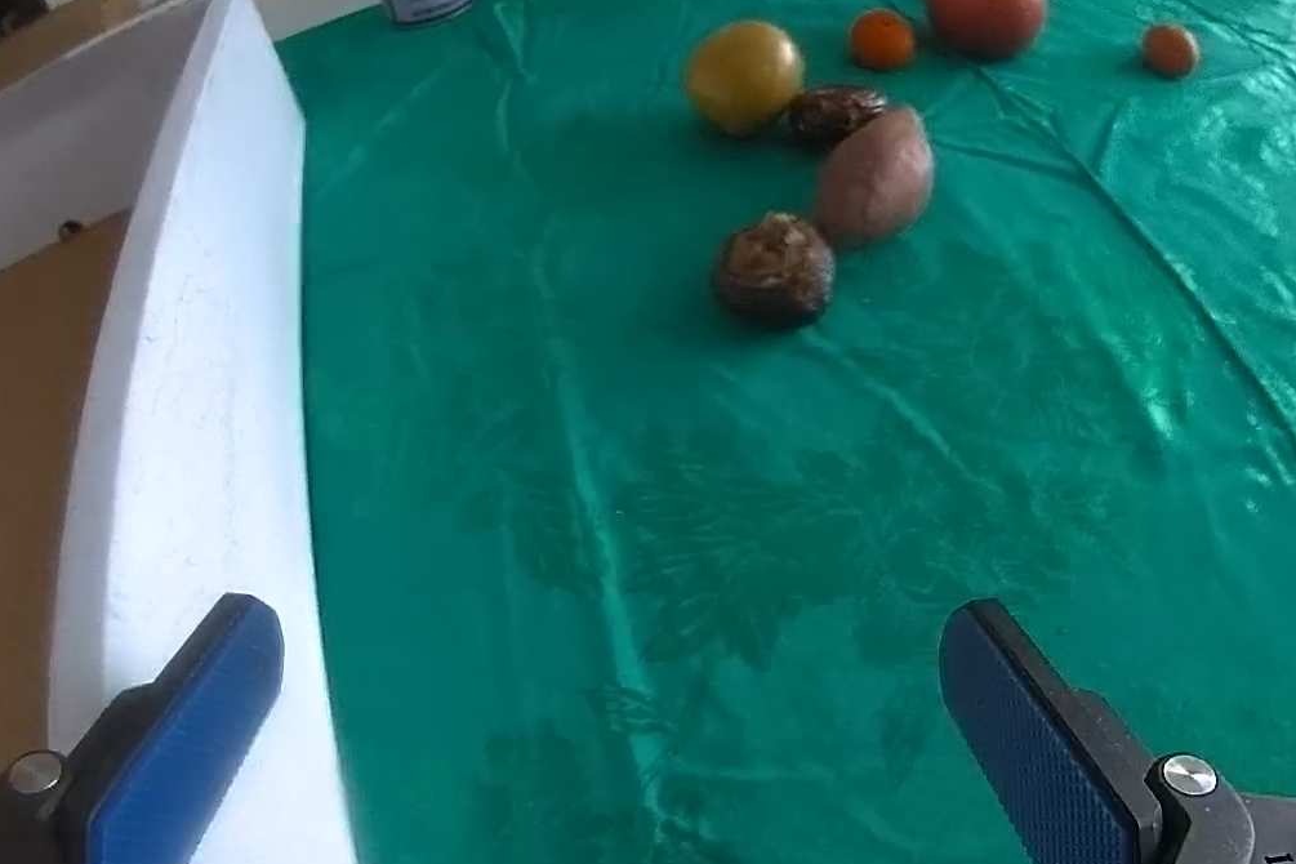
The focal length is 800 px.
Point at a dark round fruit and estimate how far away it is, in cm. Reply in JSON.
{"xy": [773, 270], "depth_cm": 25.7}
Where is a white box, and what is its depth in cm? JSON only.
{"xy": [205, 321], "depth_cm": 20.8}
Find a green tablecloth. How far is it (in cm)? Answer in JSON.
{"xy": [747, 489], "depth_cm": 23.1}
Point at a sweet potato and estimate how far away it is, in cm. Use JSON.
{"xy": [876, 173], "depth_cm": 26.4}
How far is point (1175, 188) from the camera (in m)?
0.286
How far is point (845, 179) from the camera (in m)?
0.266
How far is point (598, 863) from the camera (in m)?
0.168
